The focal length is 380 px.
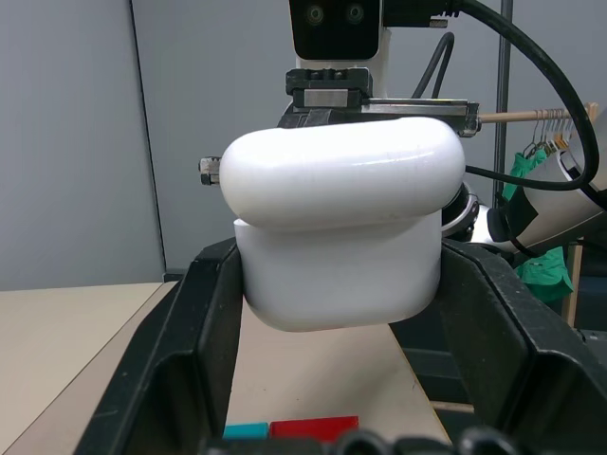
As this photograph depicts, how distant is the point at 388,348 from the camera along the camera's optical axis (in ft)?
1.428

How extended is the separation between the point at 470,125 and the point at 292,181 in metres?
0.107

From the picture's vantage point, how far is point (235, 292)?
0.291 feet

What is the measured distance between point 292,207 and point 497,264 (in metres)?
0.045

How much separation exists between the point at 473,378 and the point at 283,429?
266 mm

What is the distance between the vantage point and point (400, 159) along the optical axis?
74 mm

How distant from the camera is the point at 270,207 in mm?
75

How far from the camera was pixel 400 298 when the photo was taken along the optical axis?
91 mm

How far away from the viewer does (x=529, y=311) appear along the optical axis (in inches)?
2.53

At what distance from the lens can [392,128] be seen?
0.255 feet

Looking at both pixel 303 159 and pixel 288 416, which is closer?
pixel 303 159

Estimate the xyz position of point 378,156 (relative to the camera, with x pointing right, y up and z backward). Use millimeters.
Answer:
(15, 14, -74)

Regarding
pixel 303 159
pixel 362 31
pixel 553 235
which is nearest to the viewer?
pixel 303 159

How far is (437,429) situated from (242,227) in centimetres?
30.1

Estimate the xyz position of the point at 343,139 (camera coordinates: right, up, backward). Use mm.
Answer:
(8, 18, -76)

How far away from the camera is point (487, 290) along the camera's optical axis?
0.070 m

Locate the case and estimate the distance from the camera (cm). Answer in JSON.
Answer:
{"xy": [337, 227], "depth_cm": 8.4}
